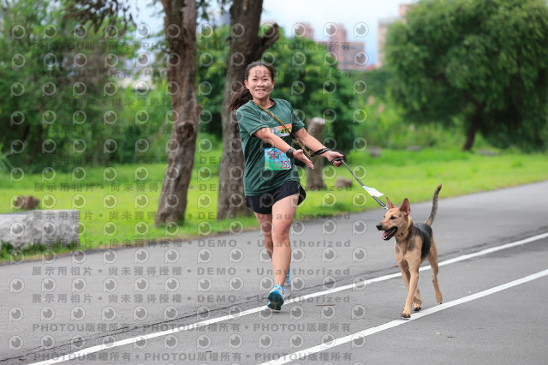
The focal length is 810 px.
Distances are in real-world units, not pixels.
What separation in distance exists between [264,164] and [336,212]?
9.24 m

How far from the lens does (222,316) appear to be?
24.2 ft

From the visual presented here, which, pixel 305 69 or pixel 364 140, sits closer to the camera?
pixel 305 69

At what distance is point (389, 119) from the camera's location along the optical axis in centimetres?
5012

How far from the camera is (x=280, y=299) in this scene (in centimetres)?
734

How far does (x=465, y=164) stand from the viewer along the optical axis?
34469 mm

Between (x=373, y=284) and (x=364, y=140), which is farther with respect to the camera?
(x=364, y=140)

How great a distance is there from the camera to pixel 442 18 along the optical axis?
4516cm

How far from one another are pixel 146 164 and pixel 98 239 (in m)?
21.1

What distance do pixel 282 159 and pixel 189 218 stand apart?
814 centimetres

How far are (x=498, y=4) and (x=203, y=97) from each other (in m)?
20.7

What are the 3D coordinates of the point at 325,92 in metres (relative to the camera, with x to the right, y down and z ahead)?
(2.16, -3.73, 33.75)

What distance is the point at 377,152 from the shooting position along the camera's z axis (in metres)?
42.3

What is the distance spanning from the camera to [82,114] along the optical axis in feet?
92.4

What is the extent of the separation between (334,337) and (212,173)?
1029 inches

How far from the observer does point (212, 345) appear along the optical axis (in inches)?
247

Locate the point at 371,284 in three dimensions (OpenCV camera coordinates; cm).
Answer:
(109, 115, 905)

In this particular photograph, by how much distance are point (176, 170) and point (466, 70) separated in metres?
31.7

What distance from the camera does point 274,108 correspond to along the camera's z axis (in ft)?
25.2

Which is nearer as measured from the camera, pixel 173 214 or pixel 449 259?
pixel 449 259

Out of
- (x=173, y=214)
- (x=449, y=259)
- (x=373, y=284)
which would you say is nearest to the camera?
(x=373, y=284)

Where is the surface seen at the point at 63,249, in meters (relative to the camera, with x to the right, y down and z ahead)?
(-2.97, 0.95, 11.45)

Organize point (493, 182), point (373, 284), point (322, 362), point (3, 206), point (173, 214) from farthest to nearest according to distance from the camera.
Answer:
1. point (493, 182)
2. point (3, 206)
3. point (173, 214)
4. point (373, 284)
5. point (322, 362)
